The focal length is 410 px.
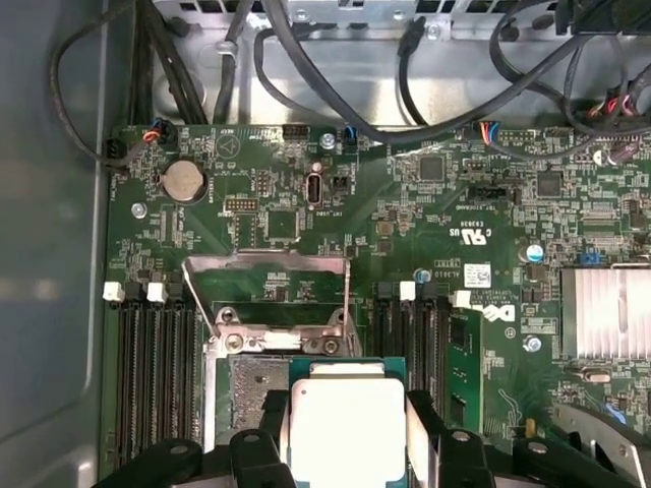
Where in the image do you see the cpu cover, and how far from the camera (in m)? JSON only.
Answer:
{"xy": [270, 266], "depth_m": 0.199}

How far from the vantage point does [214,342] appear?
0.642ft

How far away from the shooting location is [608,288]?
7.34 inches

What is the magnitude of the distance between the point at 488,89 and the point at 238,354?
0.621 feet

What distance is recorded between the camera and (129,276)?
20.1cm

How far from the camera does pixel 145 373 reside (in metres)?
0.195

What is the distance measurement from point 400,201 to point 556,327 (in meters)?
0.098

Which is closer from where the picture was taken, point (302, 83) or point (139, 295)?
point (139, 295)

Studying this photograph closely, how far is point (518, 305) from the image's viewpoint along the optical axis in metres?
0.196

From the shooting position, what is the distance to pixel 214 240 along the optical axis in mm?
201

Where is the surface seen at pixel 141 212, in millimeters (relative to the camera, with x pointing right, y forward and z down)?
(-90, 201, -18)

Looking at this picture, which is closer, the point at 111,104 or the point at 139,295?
the point at 139,295

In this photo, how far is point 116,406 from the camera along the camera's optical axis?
196mm

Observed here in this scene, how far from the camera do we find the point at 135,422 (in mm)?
195

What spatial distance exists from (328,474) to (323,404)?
0.027 metres

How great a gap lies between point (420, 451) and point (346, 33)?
0.205 meters

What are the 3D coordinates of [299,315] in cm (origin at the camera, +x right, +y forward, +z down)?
(-1.1, 19.8, 3.3)
